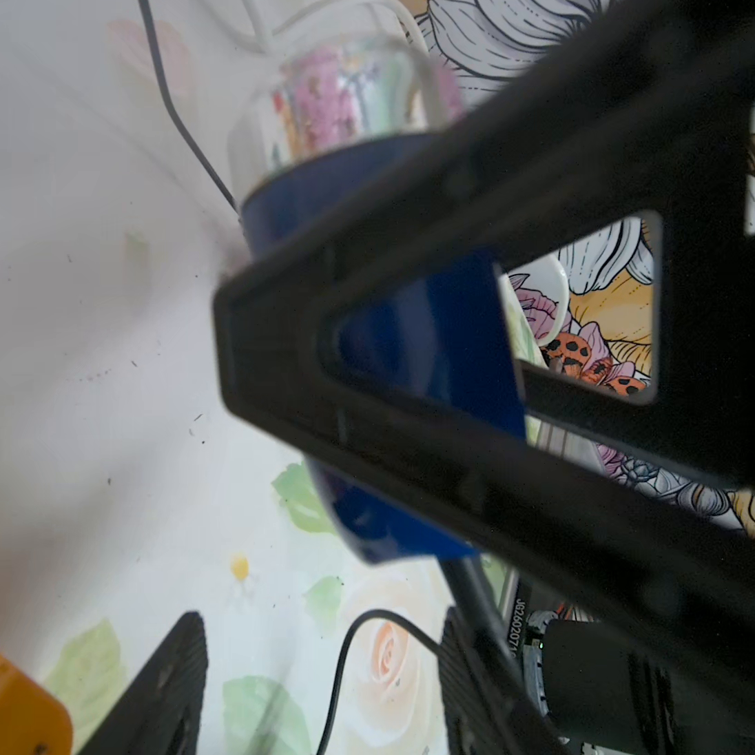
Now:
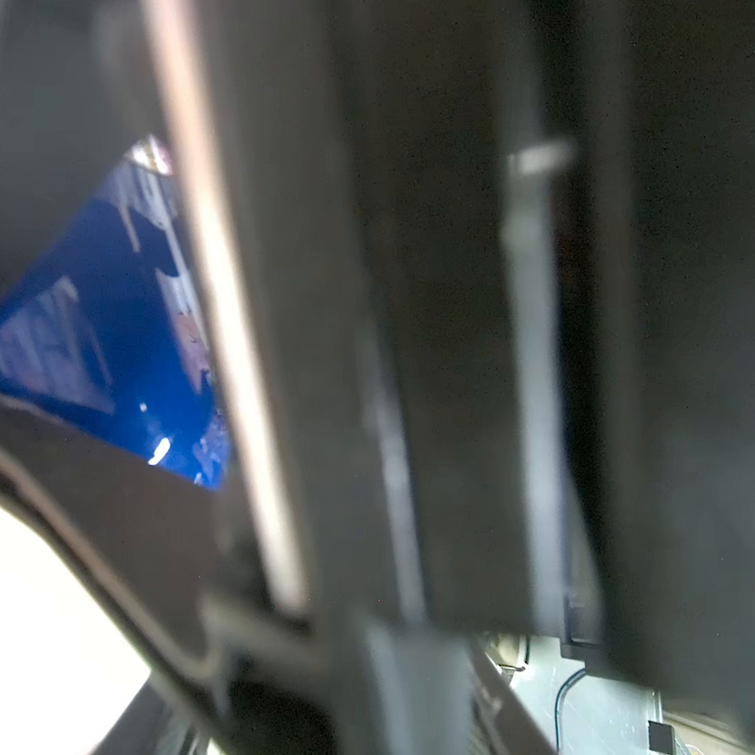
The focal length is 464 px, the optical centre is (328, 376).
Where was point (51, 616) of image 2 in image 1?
hidden
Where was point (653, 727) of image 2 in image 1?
out of view
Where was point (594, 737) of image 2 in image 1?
out of view
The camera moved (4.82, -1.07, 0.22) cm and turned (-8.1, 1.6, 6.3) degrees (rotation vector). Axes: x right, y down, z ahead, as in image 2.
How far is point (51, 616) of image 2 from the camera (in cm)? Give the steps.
Same point in image 1: hidden, so can't triangulate
Depth by eye ≈ 15.3 cm
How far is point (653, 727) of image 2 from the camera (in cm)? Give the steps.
Same point in image 1: out of view, so can't triangulate
Depth by eye ≈ 58.6 cm
